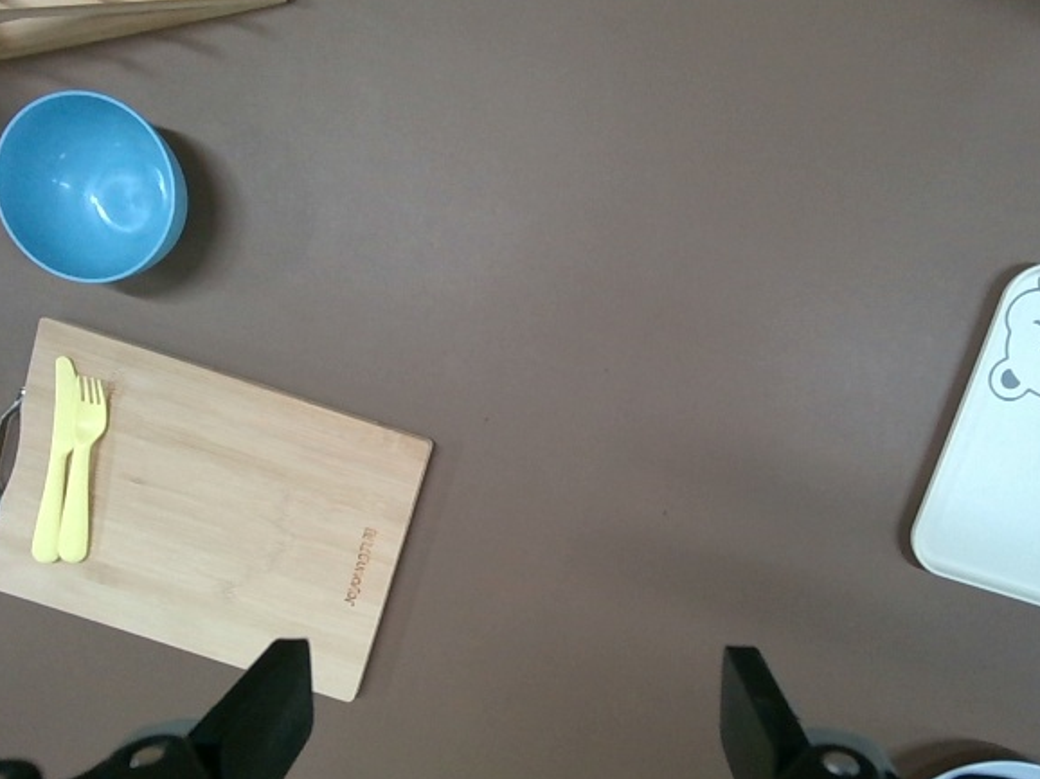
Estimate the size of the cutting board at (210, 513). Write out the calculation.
Physical size: about 32.7 cm
Opposite edges: (16, 452), (393, 572)
Size in pixels = sqrt((393 - 16)^2 + (572 - 452)^2) = 396 px
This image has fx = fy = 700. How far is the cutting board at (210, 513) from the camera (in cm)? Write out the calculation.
Distance = focal length * physical size / size in pixels = 700 * 32.7 / 396 = 57.8 cm
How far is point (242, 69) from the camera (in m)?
0.542
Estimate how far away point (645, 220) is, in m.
0.554
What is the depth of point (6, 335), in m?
0.569
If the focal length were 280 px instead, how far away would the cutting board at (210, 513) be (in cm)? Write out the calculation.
Distance = focal length * physical size / size in pixels = 280 * 32.7 / 396 = 23.1 cm
